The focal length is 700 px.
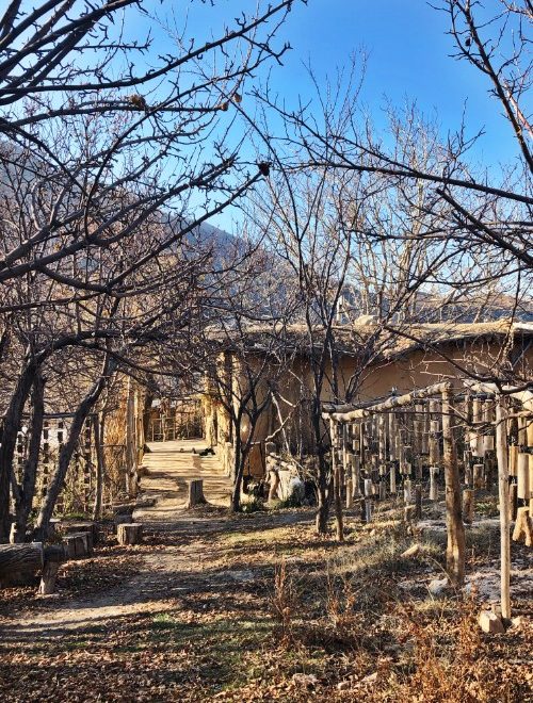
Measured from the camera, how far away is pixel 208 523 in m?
11.8

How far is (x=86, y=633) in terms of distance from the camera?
246 inches

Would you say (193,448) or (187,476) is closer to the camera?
(187,476)

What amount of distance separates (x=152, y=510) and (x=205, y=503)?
1033mm

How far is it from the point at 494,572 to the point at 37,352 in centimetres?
531

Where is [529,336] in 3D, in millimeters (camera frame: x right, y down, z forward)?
(5628, -331, 15047)

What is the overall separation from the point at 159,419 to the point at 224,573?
20429 millimetres

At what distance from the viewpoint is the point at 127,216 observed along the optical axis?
4.64 metres

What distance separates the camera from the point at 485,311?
1902 centimetres

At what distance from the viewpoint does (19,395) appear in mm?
7879

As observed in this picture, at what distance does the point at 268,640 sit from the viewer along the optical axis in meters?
5.48

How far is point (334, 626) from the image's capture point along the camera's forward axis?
5438mm

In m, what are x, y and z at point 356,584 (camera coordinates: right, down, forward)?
(0.86, 2.22, 6.70)

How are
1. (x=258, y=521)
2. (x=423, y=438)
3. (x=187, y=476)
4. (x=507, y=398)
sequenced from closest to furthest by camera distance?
(x=507, y=398), (x=423, y=438), (x=258, y=521), (x=187, y=476)

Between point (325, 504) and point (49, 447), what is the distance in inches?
273

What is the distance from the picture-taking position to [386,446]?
855cm

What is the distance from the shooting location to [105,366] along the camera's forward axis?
8875 millimetres

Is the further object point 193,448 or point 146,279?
point 193,448

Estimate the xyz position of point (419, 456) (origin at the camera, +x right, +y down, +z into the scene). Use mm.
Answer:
(1788, 1227, 8211)

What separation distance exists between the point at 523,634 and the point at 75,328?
622cm

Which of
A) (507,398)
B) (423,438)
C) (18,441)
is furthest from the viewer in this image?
(18,441)

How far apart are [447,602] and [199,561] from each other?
396 centimetres

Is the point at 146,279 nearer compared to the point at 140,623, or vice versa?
the point at 146,279
